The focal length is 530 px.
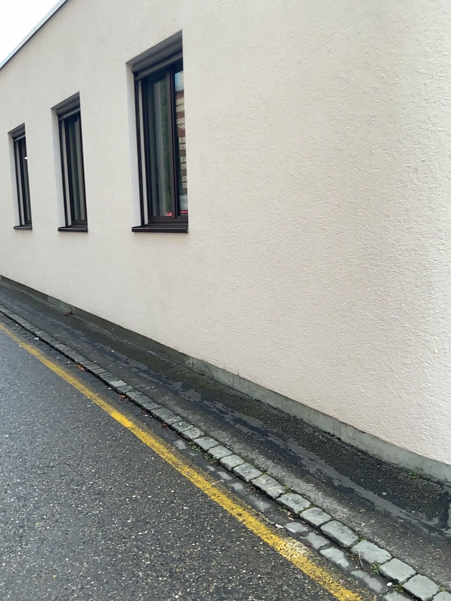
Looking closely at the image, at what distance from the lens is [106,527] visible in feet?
8.71

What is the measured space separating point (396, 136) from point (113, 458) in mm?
2608

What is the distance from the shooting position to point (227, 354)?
14.8ft

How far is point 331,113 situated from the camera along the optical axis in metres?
3.28

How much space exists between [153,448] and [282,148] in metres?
2.25

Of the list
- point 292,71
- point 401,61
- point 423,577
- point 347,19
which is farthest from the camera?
point 292,71

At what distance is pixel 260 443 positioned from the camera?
359 centimetres

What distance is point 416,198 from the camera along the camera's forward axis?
9.60 ft

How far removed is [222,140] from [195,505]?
278 centimetres

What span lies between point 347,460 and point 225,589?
133 cm

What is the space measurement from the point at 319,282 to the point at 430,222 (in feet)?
2.86

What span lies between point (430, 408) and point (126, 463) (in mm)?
1886

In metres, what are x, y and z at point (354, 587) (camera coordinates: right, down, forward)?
(0.56, 1.24, 2.29)

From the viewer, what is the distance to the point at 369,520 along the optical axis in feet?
9.07

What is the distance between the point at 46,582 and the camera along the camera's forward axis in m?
2.25

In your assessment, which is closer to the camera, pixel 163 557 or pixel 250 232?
pixel 163 557

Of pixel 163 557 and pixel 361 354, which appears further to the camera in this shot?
pixel 361 354

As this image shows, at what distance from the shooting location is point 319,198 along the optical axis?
3.45 m

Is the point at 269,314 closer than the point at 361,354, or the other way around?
the point at 361,354

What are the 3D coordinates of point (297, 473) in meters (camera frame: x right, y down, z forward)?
(0.44, 1.05, 3.22)

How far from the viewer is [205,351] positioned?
4779 millimetres

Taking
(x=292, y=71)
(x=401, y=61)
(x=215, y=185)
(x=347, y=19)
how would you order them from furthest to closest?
(x=215, y=185) → (x=292, y=71) → (x=347, y=19) → (x=401, y=61)

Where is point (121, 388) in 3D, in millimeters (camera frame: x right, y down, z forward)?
(-933, 791, 4717)
